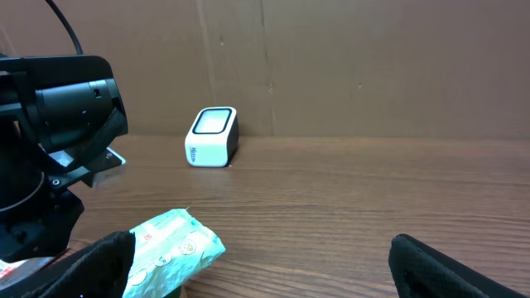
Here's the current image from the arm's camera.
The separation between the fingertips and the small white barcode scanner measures 44cm.
